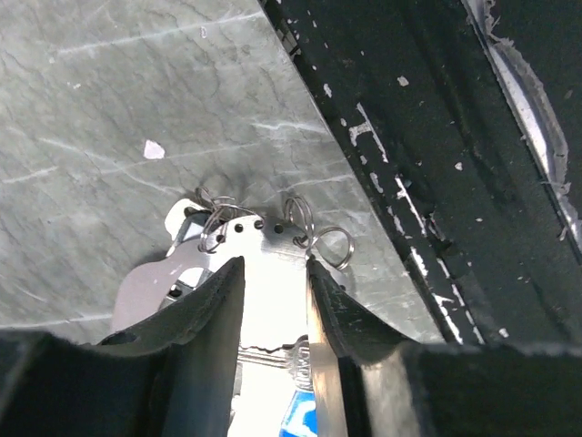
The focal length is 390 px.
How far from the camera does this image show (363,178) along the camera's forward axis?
6.60 inches

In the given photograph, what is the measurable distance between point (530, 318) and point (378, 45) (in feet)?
0.437

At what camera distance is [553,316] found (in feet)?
0.554

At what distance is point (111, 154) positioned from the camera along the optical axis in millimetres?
180

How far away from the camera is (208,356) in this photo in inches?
3.29

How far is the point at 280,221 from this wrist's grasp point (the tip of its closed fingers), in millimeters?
32

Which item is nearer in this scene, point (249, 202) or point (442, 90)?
point (442, 90)

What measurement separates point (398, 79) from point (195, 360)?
13.1 centimetres

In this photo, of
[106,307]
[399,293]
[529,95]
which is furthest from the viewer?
[106,307]

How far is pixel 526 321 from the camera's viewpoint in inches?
6.75

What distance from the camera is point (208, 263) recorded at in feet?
0.609

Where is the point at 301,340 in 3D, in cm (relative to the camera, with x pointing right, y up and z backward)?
(0.5, -5.9, -18.9)

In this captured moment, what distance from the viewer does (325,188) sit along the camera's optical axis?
0.171 meters

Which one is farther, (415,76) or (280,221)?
(280,221)

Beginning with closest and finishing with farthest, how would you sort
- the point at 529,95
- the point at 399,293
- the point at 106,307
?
the point at 529,95 < the point at 399,293 < the point at 106,307

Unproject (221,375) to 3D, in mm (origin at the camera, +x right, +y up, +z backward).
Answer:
(-18, -40, -100)

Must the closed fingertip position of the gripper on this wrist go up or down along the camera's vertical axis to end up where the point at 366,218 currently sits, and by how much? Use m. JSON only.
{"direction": "up", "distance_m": 0.019}

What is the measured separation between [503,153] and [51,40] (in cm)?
19.8

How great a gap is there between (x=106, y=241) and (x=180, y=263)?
0.038 meters

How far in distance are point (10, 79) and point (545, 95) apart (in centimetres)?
22.6

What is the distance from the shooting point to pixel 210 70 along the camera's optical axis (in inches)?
6.51

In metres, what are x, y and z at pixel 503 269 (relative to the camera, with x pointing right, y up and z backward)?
(0.091, -0.022, -0.167)

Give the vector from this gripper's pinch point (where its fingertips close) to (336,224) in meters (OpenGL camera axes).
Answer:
(0.026, 0.016, -0.025)

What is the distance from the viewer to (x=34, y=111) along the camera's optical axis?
7.06 inches

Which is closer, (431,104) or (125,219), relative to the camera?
(431,104)

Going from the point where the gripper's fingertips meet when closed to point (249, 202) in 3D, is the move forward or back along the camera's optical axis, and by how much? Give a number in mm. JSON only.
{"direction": "forward", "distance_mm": 27}
